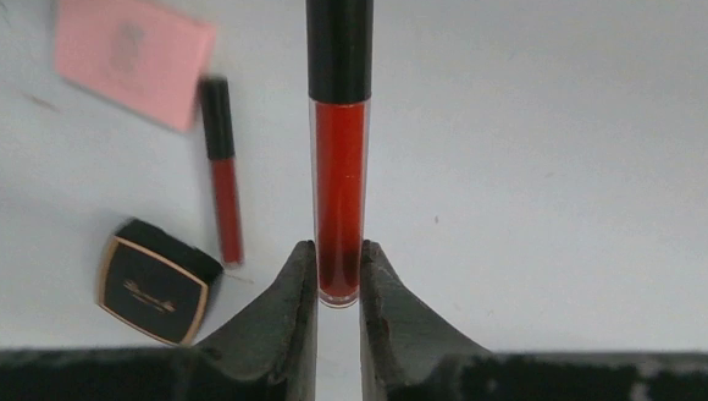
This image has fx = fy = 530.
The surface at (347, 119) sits 11 cm from the camera.
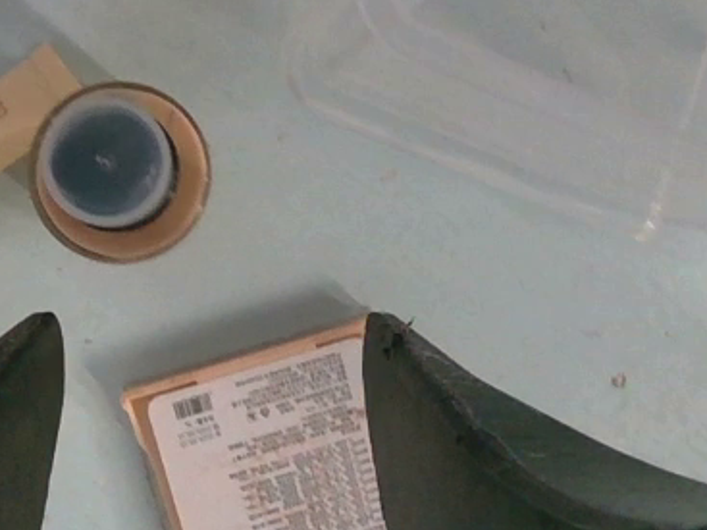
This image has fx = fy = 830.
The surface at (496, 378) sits 24 cm from the camera.
